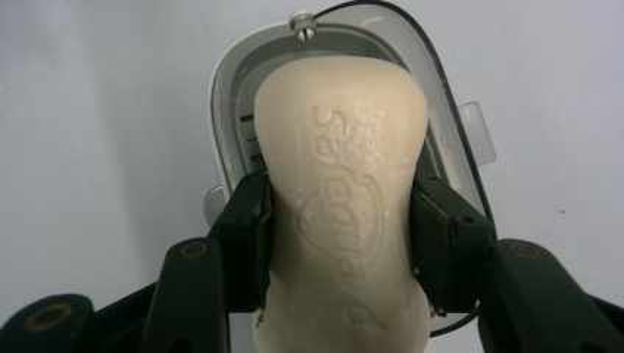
> am i right that the point at (x=570, y=303) is further from camera than the point at (x=565, y=266)
Reply YES or NO.
NO
> Please tell me the depth of the point at (x=56, y=137) as seen from the camera.
6.3 inches
> What depth would a depth sensor at the camera report for the point at (x=137, y=65)?
6.5 inches
> Please compute the straight-line distance between the point at (x=137, y=65) and the point at (x=565, y=266).
9.7 inches
> How much distance separates the camera from the point at (x=521, y=103)?
6.8 inches
> What is the distance between the point at (x=318, y=90) and the point at (x=570, y=303), measured point to point?
2.6 inches
